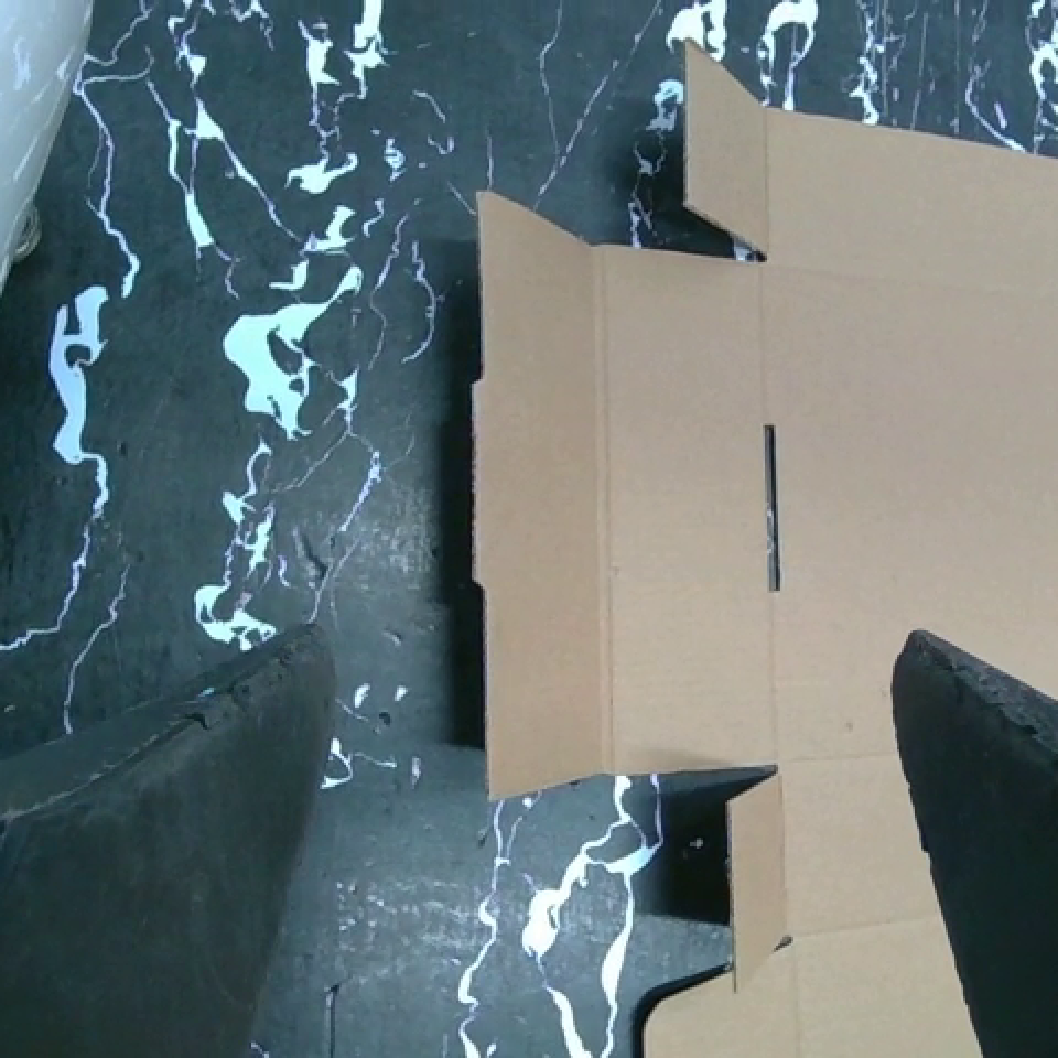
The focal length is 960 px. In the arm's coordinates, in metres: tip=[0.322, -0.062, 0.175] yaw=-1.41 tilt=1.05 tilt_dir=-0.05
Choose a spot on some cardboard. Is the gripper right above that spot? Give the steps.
Cardboard: at (957, 424)
Going straight down, the gripper lands at: (441, 661)
Gap right in the image ≈ 0.196 m
Gap up in the image ≈ 0.093 m
Image right, in the arm's axes = (cos(yaw), sin(yaw)) = (cos(-1.41), sin(-1.41)) = (0.160, -0.987)
Image up, in the arm's axes = (-sin(yaw), cos(yaw)) = (0.987, 0.160)
Move = gap right × image right + gap up × image up = 0.196 × (0.160, -0.987) + 0.093 × (0.987, 0.160) = (0.123, -0.179) m
Target = tip + move = (0.322, -0.062) + (0.123, -0.179) = (0.445, -0.241) m
Length of the move = √(0.123² + (-0.179)²) = 0.217 m
Lined up (within 0.02 m)? 0.217 ≥ 0.02, so no
